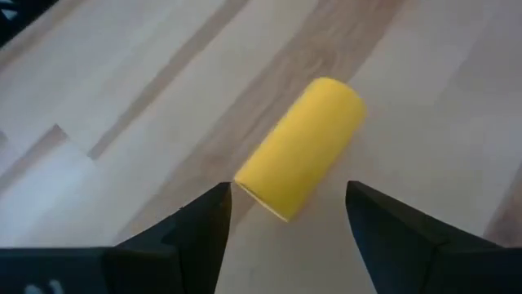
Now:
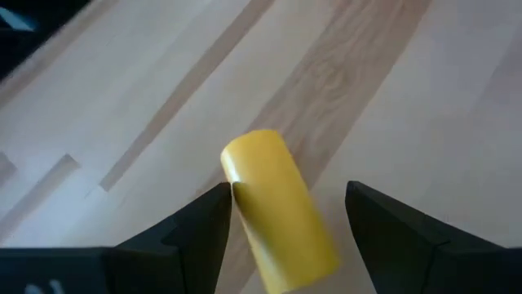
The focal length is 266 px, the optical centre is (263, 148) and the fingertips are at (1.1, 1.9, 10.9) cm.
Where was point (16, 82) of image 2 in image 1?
[9, 54]
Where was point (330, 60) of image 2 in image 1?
[312, 46]
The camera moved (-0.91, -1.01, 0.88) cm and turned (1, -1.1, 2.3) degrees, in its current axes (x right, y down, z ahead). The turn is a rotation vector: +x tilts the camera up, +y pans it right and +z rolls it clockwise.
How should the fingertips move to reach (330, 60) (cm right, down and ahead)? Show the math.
Same point in image 1: (312, 46)
Lens distortion: small
Without the rotation = (312, 46) rotated by (-1, 1.1, -2.3) degrees = (313, 49)
Shift in x = 313 - 330 = -17 px
Pixels from centre = 313 - 263 = 50 px
Depth = (focal length * move right - pixels from centre * move ahead) / shift = (266 * (-0.91) - 50 * 0.88) / (-17) = (-242.06 - 44) / (-17) = -286.06 / (-17) = 16.8 cm
Right of the camera = (x - centre x) * depth / focal length = (330 - 263) * 16.8 / 266 = 4.2 cm
Down from the camera = (y - centre y) * depth / focal length = (60 - 148) * 16.8 / 266 = -5.6 cm
From the fingertips = (right, down, depth) - fingertips = (4.2, -5.6, 16.8) - (1.1, 1.9, 10.9) = (3.1, -7.5, 5.9) cm
If I closed now, would that point be between the fingertips? no
